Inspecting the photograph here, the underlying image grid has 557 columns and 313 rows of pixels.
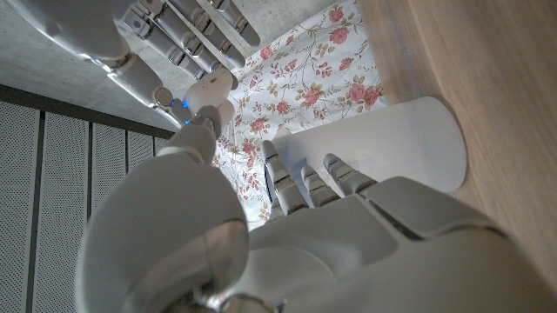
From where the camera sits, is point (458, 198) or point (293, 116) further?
point (293, 116)

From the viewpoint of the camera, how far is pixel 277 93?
821mm

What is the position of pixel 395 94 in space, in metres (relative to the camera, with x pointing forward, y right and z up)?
(0.479, 0.300, 0.153)

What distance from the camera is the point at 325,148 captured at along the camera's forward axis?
299mm

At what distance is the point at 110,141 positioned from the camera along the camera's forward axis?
1.296 meters

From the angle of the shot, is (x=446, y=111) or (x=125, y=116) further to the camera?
(x=125, y=116)

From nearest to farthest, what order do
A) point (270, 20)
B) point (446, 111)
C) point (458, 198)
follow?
1. point (446, 111)
2. point (458, 198)
3. point (270, 20)

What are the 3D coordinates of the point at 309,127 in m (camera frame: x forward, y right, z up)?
(0.720, 0.130, 0.116)

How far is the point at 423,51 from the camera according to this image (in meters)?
0.284

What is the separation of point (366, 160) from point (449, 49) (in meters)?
0.146

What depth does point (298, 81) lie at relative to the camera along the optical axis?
774 millimetres

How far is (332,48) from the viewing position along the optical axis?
2.325 ft

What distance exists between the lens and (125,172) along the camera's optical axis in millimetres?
1334

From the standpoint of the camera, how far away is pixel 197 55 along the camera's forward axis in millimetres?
204

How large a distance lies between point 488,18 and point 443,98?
0.117 m

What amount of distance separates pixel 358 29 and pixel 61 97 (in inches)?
61.75

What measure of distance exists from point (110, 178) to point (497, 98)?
164.6cm

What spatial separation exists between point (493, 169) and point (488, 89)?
78 millimetres

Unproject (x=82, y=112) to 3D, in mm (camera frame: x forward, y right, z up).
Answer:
(1194, -1186, 277)

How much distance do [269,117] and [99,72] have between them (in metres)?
0.916

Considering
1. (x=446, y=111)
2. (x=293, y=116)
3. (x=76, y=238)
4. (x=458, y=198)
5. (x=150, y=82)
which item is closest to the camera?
(x=150, y=82)

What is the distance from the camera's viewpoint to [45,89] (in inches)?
40.53
